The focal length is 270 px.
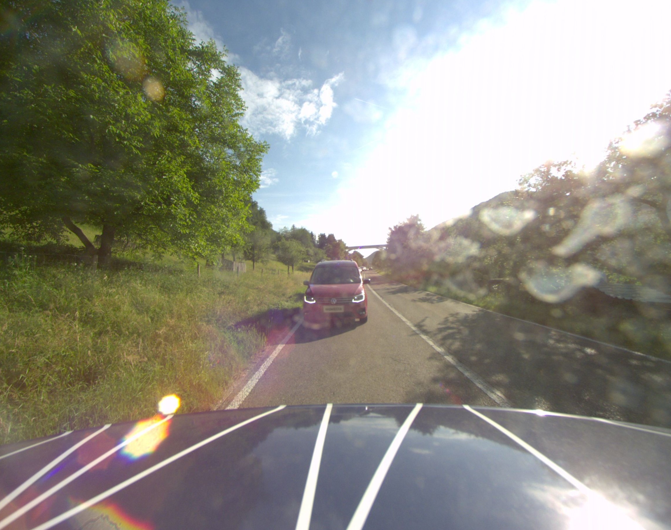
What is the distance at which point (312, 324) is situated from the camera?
7.63 metres

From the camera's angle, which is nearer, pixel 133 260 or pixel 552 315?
pixel 552 315

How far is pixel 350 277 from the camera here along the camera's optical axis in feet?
31.8

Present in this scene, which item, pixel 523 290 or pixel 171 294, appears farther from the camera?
pixel 523 290

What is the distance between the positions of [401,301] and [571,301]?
596 centimetres

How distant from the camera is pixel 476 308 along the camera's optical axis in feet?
32.2

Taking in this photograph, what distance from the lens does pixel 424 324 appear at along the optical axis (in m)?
7.40

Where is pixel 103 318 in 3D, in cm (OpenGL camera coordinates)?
(-448, -103, -499)

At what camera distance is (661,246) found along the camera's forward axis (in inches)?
400

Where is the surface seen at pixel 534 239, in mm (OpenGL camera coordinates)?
(8377, 1080, -11465)

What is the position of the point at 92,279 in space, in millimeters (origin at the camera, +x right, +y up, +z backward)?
(-6459, -376, -6889)

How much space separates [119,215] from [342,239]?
65.0 m

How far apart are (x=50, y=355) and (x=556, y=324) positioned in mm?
9856

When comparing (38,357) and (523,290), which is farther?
(523,290)

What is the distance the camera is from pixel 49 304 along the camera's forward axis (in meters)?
5.22

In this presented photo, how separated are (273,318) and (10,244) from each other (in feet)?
41.3

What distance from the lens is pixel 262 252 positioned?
2931cm

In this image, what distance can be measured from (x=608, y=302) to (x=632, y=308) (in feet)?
2.60

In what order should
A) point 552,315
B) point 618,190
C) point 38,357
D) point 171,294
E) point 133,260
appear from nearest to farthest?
1. point 38,357
2. point 552,315
3. point 171,294
4. point 618,190
5. point 133,260

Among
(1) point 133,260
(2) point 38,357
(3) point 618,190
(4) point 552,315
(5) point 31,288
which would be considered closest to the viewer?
(2) point 38,357

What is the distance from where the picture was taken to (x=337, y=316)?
21.7 ft

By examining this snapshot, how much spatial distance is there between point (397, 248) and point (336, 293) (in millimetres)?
31134

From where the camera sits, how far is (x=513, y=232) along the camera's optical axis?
1028cm
